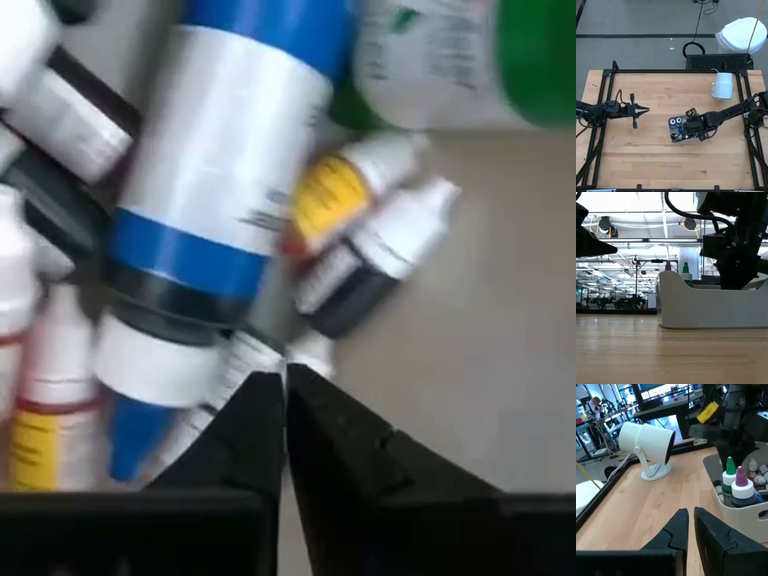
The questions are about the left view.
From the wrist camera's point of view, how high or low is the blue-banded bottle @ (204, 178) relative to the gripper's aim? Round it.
Roughly 4 cm up.

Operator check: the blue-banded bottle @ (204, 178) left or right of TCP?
That's left.

